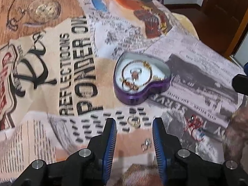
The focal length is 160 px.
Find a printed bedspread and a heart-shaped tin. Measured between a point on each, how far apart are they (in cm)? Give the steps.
Printed bedspread: pixel (36, 144), depth ≈ 15.7 cm
Heart-shaped tin: pixel (142, 82), depth ≈ 26.3 cm
Gap in the image plane ≈ 15.2 cm
Depth gap = 26.3 − 15.7 = 10.6 cm
Straight-line distance = √(gap in the image plane² + depth gap²) = √(15.2² + 10.6²) = 18.5 cm
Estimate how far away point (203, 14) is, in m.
1.97
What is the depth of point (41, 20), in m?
0.44
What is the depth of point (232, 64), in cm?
35.8
